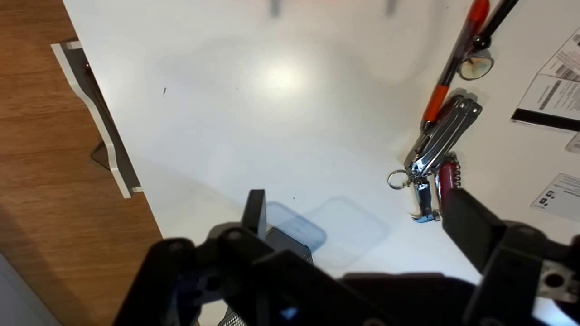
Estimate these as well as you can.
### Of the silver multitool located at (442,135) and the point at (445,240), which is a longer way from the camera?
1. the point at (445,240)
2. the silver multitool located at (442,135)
1.

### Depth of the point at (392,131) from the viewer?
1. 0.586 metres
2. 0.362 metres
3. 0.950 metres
2.

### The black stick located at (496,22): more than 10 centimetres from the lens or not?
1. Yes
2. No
1.

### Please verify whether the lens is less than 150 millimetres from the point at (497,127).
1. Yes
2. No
2.

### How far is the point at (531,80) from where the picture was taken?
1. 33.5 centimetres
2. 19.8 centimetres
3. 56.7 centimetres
1.

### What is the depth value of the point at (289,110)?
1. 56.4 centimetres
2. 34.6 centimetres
2.

